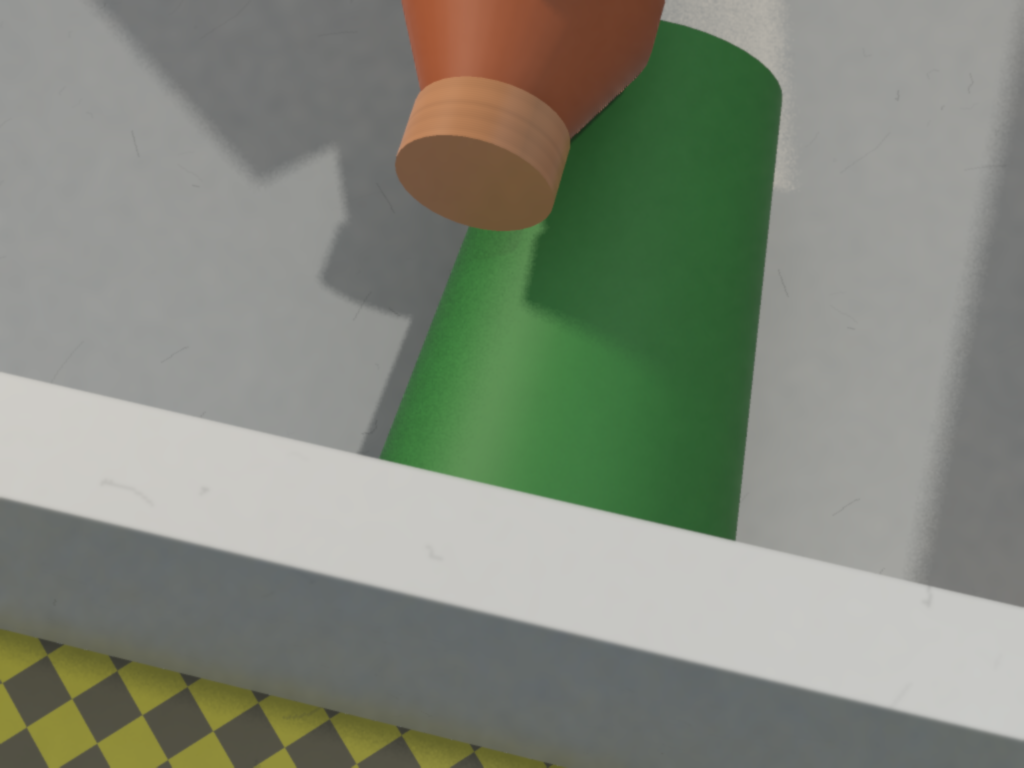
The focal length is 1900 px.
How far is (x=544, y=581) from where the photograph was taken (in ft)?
0.678

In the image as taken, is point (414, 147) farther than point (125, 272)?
No

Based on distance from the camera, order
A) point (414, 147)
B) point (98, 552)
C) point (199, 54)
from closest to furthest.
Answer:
point (98, 552) → point (414, 147) → point (199, 54)

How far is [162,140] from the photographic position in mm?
458

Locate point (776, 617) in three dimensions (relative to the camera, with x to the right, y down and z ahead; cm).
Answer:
(2.8, 2.5, 20.4)

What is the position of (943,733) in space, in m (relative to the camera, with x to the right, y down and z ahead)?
(0.048, 0.039, 0.210)

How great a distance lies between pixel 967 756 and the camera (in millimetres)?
225

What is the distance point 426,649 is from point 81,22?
0.861 ft

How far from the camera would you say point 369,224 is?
0.450m

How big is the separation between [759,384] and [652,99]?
3.27 inches

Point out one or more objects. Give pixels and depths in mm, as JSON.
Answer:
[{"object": "cup", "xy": [617, 308], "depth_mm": 366}]

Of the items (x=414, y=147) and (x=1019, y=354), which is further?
(x=1019, y=354)

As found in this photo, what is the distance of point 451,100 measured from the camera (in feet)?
1.114

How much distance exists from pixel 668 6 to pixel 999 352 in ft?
0.377

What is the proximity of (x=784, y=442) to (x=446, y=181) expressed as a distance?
121 mm

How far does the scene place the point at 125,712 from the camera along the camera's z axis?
0.425 metres

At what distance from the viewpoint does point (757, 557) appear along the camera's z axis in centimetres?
20.6

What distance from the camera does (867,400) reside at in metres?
0.433
